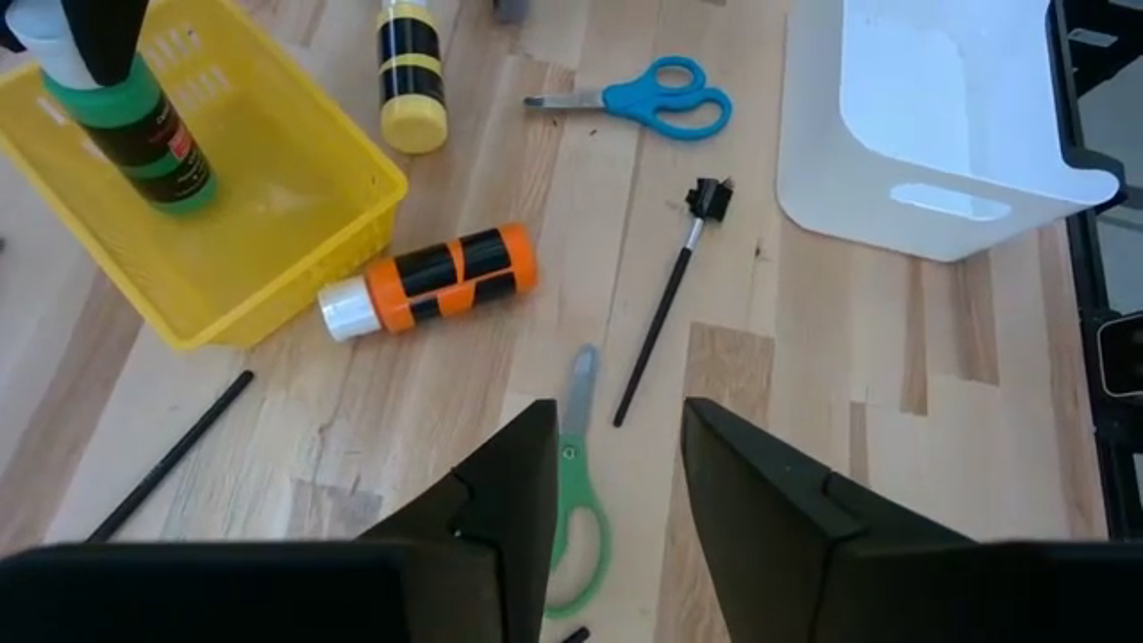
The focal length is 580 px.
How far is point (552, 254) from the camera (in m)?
0.31
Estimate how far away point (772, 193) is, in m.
0.34
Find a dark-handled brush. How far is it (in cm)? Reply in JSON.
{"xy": [708, 199], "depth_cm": 32.6}
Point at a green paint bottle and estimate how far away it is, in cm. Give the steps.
Location: (125, 115)
Opposite edges: (83, 128), (149, 70)
Span in the image = √((149 − 83)² + (128 − 70)²) = 88 px
Actual span ≈ 3.3 cm
Depth = focal length × actual span / span in the image = 580 × 3.3 / 88 = 21.8 cm
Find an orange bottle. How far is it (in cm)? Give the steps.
Location: (425, 284)
Opposite edges: (324, 315), (532, 255)
Span in the image = √((532 − 324)² + (315 − 255)²) = 216 px
Actual span ≈ 9.7 cm
Depth = focal length × actual span / span in the image = 580 × 9.7 / 216 = 26.0 cm
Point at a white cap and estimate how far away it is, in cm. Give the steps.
Location: (343, 297)
Opposite edges: (339, 282), (357, 335)
Span in the image = √((357 − 339)² + (335 − 282)²) = 56 px
Actual span ≈ 2.5 cm
Depth = focal length × actual span / span in the image = 580 × 2.5 / 56 = 25.9 cm
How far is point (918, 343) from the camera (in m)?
0.32
